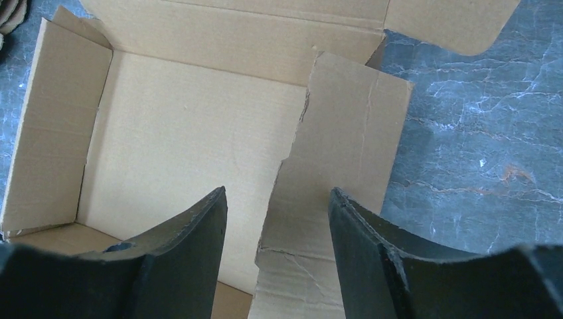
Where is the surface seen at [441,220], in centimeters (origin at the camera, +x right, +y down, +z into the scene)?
(11.6, 4.4, 20.6)

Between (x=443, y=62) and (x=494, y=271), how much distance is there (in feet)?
0.700

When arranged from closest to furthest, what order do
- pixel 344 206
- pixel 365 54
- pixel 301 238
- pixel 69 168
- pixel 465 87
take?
1. pixel 344 206
2. pixel 301 238
3. pixel 365 54
4. pixel 465 87
5. pixel 69 168

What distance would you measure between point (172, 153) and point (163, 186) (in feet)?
0.103

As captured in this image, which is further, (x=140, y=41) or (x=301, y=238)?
(x=140, y=41)

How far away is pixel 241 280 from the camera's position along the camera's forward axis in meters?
0.242

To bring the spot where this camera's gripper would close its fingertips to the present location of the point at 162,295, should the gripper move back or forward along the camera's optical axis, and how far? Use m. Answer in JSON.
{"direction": "back", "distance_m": 0.081}

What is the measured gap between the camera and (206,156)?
0.257 meters

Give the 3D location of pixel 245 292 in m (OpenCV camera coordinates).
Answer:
(-0.029, 0.111, 0.241)

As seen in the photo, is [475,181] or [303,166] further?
[475,181]

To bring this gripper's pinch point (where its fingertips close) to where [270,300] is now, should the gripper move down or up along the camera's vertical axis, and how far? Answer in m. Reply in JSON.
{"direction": "down", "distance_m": 0.056}

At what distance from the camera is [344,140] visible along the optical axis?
0.152 metres

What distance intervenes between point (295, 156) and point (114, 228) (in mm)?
223

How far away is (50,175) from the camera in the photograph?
258 millimetres

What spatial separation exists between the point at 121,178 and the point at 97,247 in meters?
0.066

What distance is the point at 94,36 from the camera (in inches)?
10.31

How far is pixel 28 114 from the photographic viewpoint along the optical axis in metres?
0.230

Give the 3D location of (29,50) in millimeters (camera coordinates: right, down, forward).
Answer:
(-282, -124, 320)

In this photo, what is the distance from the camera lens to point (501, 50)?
20.1 centimetres

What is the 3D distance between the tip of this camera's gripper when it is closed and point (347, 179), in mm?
38

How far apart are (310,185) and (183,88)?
17.7 cm

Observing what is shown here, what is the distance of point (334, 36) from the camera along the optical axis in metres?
0.179

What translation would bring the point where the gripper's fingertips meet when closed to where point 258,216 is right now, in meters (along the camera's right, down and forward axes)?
(-0.016, 0.031, 0.092)

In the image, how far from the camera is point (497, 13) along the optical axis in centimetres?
12.4

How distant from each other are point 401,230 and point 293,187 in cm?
6.6

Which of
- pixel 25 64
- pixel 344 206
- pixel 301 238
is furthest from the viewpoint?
pixel 25 64
